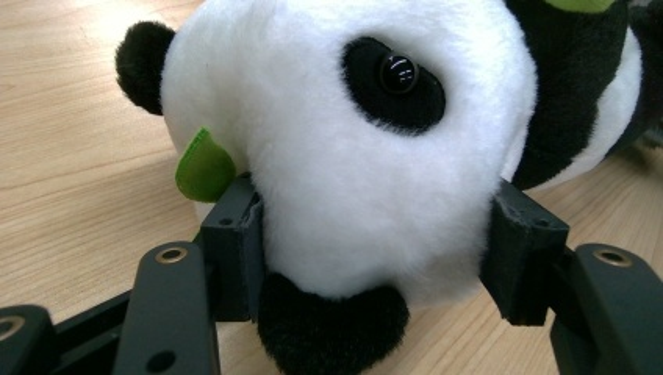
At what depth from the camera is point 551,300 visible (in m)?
0.071

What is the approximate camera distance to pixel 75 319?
6.2 centimetres

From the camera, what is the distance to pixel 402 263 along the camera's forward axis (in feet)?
0.288

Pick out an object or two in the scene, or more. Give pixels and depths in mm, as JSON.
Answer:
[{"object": "lime-green leaf", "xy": [204, 166], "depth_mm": 96}, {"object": "toy panda", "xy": [344, 147], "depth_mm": 83}]

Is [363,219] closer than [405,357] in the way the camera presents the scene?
Yes

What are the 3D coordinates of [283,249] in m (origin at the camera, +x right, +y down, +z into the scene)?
(-0.011, 0.015, 0.080)

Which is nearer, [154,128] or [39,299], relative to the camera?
[39,299]

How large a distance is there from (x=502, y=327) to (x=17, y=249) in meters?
0.202

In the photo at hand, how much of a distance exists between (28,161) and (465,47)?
0.177 metres

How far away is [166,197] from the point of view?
0.152 meters

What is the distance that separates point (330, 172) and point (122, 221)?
0.347ft

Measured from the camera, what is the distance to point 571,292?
6.4cm

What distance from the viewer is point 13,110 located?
0.158 meters

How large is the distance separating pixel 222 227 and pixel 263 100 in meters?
0.036

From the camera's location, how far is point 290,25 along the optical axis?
83 millimetres

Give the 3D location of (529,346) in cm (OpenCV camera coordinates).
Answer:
(9.0, 7.2, 15.3)

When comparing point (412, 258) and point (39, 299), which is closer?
point (412, 258)

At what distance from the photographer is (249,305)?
76mm
